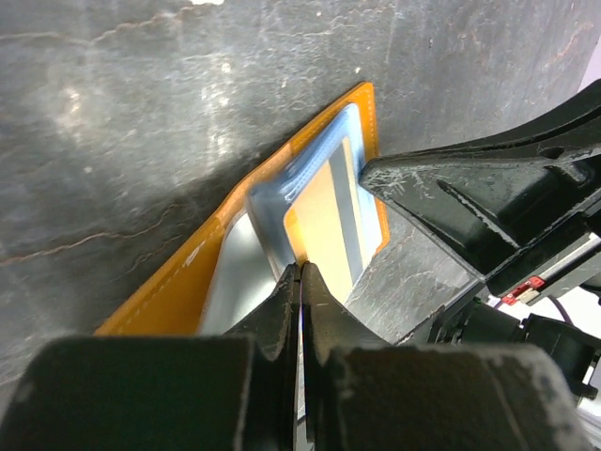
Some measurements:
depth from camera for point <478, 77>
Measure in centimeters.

Approximately 26.3 centimetres

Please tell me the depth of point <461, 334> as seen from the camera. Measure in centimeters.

Approximately 45.8 centimetres

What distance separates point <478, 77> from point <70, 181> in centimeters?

Approximately 26.8 centimetres

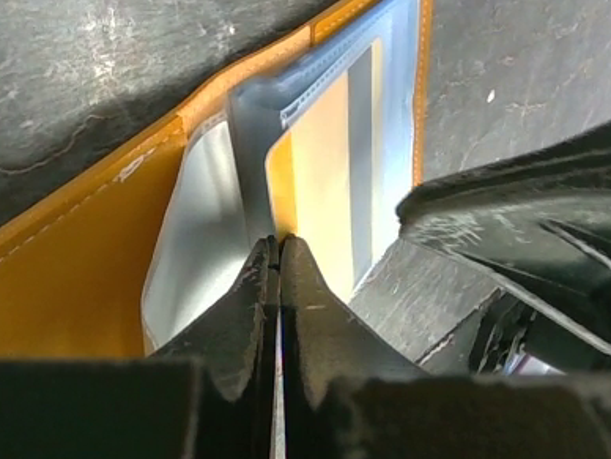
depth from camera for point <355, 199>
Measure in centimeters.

Approximately 17.7 centimetres

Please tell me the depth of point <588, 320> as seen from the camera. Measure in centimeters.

Approximately 18.5 centimetres

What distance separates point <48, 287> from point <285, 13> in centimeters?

Approximately 7.9 centimetres

